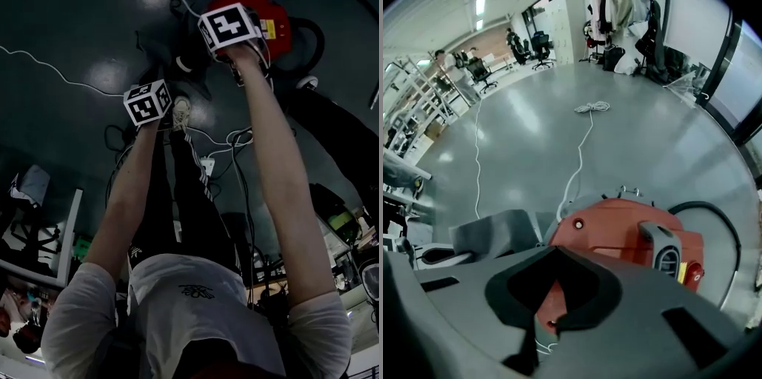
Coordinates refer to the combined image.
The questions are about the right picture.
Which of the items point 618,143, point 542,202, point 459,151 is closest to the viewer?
point 542,202

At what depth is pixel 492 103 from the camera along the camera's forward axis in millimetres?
1122

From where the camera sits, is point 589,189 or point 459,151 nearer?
point 589,189

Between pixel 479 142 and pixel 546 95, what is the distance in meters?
0.878

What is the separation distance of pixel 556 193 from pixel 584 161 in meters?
0.249

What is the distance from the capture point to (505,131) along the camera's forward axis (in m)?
0.814

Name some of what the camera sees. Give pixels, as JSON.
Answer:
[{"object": "red vacuum cleaner", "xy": [628, 229]}, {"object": "black hose", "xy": [726, 219]}]

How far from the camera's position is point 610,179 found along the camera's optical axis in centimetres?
59.4

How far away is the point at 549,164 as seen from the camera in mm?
651

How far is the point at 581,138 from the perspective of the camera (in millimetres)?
712

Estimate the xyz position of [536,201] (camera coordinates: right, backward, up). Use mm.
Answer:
(-190, -573, -62)

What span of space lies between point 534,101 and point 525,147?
67.2cm

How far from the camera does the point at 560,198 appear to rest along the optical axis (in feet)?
1.874

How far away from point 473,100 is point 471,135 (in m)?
2.247

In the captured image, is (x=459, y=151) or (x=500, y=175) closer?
(x=500, y=175)

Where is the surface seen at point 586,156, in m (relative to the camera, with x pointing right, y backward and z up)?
(0.087, -0.653, 0.189)

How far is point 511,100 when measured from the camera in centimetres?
105.7

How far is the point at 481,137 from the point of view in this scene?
84.4cm
